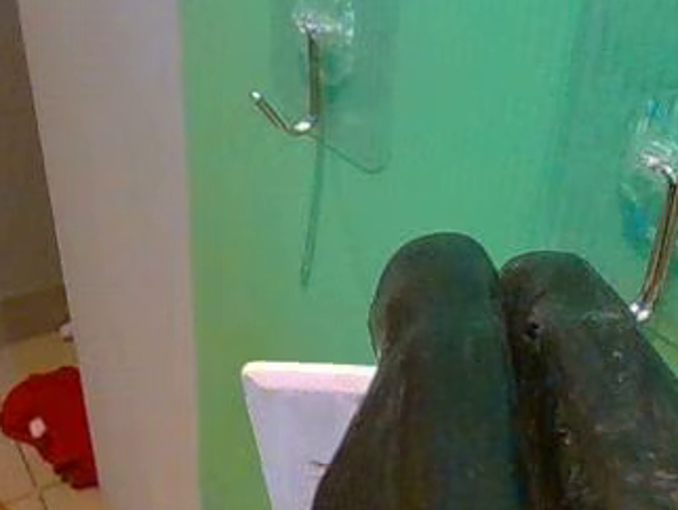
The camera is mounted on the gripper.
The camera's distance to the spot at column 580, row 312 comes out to seventy-six millimetres.
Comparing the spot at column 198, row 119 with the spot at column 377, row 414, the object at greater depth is the spot at column 198, row 119.
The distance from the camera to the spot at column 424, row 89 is one hundred seventy-seven millimetres.
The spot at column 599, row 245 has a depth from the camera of one hundred forty-four millimetres.
